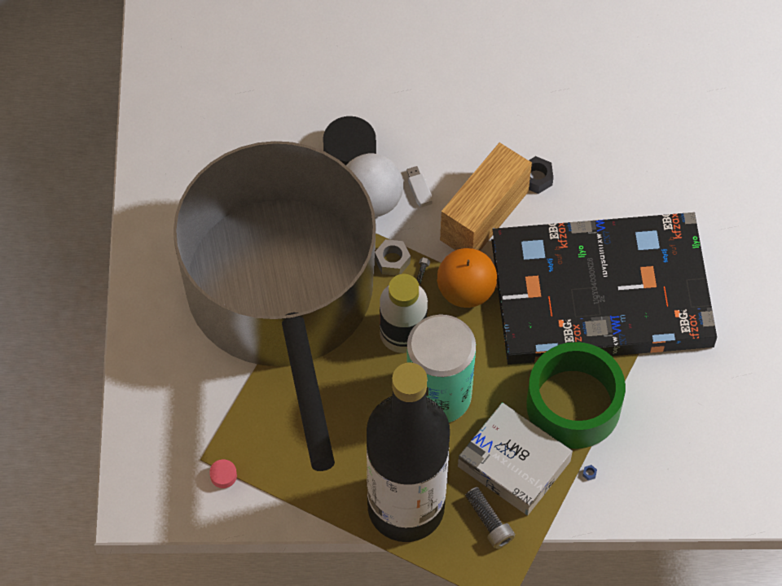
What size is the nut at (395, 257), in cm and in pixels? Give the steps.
Actual span ≈ 3.7 cm
Endpoints: (374, 255), (410, 259)
Span in the image = √((410 - 374)² + (259 - 255)²) = 36 px
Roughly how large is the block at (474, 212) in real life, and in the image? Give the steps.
Actual span ≈ 11.9 cm
Endpoints: (448, 245), (521, 156)
Span in the image = √((521 - 448)² + (245 - 156)²) = 115 px
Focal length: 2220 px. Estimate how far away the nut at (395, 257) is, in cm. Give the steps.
Depth = focal length × actual span / span in the image = 2220 × 3.7 / 36 = 228.2 cm
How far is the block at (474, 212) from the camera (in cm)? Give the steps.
Depth = focal length × actual span / span in the image = 2220 × 11.9 / 115 = 229.7 cm
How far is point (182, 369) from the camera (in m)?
2.251
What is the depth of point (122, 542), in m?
2.166
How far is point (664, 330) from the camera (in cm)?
224.4
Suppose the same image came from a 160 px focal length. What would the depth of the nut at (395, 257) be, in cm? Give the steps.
Depth = focal length × actual span / span in the image = 160 × 3.7 / 36 = 16.4 cm
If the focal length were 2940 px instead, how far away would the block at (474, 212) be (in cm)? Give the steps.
Depth = focal length × actual span / span in the image = 2940 × 11.9 / 115 = 304.2 cm
